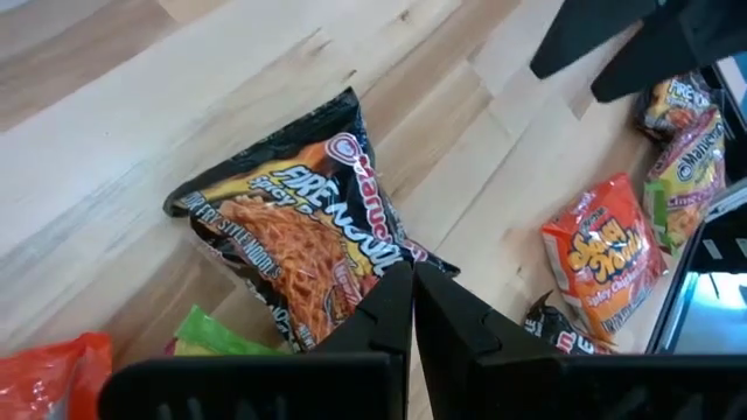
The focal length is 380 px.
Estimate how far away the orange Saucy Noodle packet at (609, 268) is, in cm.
33.8
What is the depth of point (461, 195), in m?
0.309
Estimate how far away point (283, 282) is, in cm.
19.2
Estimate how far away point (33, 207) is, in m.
0.179
